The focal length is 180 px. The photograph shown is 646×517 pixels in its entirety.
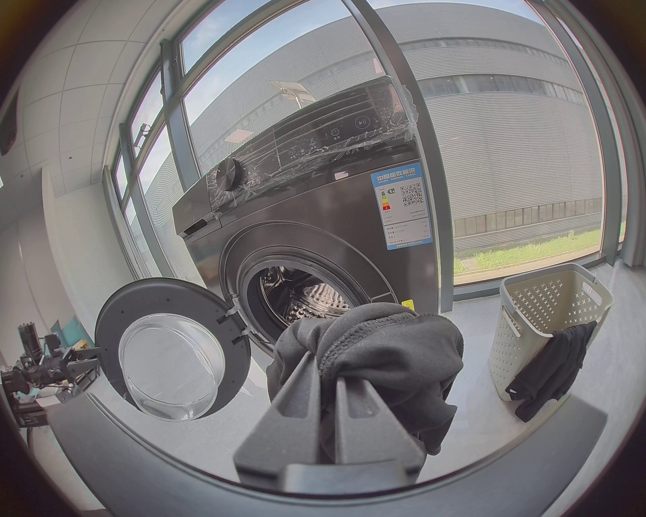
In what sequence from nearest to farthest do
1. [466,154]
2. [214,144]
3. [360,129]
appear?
[360,129], [466,154], [214,144]

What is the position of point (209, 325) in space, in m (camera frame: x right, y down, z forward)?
(-0.302, 0.179, 0.398)

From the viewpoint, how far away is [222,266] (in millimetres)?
406

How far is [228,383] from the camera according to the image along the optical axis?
0.42 metres

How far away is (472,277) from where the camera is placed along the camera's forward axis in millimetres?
802

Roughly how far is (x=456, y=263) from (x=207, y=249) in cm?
110.6

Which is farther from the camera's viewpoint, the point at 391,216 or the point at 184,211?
the point at 184,211

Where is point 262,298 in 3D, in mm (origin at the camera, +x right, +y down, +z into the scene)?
(-183, 122, 508)

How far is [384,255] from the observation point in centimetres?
25.6

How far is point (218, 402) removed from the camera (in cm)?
39.8

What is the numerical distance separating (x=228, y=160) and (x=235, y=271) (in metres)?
0.25

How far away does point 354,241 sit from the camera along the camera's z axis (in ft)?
0.86

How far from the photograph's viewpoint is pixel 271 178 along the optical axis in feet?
0.83

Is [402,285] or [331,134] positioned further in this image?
[402,285]

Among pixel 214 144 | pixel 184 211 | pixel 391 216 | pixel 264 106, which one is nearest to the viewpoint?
pixel 391 216

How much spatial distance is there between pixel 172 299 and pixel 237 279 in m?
0.17

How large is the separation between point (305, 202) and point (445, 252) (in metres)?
0.71

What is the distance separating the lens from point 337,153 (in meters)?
0.21

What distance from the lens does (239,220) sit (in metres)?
0.32

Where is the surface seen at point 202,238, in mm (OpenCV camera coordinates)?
(-303, -51, 384)

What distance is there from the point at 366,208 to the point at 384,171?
0.06m

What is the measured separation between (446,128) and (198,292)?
43.18 inches

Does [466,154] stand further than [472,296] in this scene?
No
